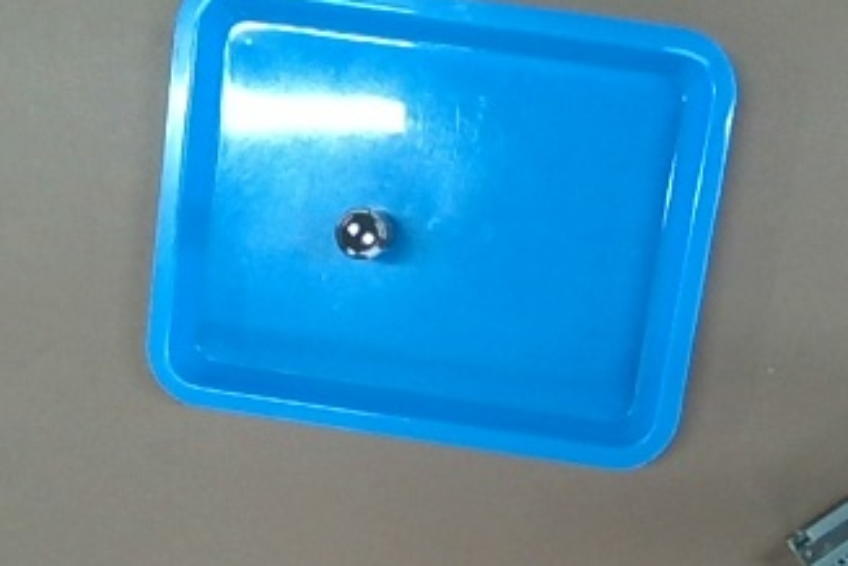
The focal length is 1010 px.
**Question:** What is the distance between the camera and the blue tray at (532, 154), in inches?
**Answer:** Approximately 24.5 inches

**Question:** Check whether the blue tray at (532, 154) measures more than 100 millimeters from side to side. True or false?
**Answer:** True

